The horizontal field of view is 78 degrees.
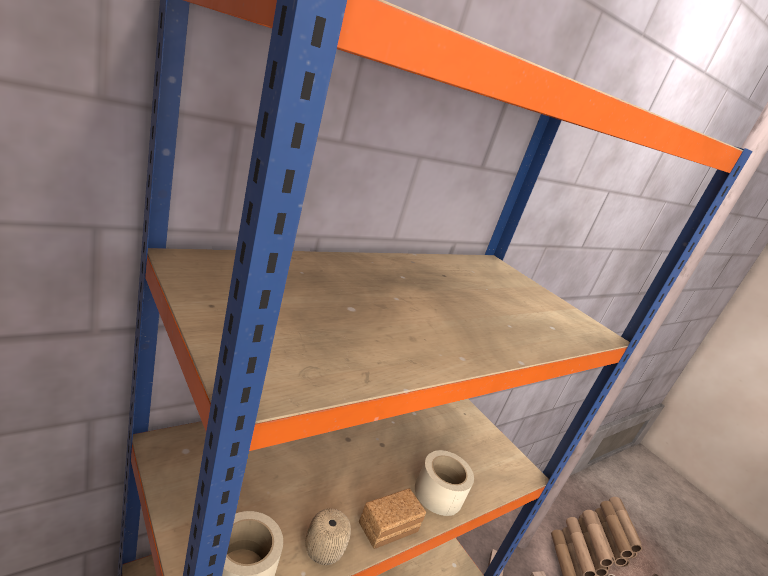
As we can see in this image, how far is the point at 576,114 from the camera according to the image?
0.553 m

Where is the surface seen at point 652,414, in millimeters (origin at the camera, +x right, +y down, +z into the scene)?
(1709, 805, 3028)

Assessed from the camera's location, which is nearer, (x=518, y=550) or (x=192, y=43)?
(x=192, y=43)

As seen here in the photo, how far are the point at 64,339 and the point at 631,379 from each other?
2584 mm

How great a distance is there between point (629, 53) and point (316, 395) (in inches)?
48.00

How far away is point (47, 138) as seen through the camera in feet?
2.179

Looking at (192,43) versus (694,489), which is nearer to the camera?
(192,43)

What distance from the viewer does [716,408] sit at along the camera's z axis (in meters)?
2.859

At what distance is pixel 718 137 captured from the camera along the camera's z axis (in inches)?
67.89

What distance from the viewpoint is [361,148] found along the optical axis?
3.098ft

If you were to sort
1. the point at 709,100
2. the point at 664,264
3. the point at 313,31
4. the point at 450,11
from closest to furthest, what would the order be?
1. the point at 313,31
2. the point at 450,11
3. the point at 664,264
4. the point at 709,100

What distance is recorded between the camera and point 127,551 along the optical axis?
114.4 centimetres

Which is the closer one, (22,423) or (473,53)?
(473,53)

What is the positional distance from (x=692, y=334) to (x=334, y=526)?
104.88 inches

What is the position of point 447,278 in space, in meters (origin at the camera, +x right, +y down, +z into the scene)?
(0.143, -0.021, 1.075)

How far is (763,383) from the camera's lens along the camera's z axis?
105.21 inches

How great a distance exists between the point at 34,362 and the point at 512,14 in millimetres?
1114

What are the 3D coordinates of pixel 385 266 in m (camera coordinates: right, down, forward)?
(0.003, -0.047, 1.035)

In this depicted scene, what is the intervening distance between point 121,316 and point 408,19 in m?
0.726

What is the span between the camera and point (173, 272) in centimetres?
75.9

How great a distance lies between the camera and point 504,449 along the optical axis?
126.9cm

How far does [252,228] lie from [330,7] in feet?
0.594

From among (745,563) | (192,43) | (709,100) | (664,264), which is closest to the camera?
(192,43)
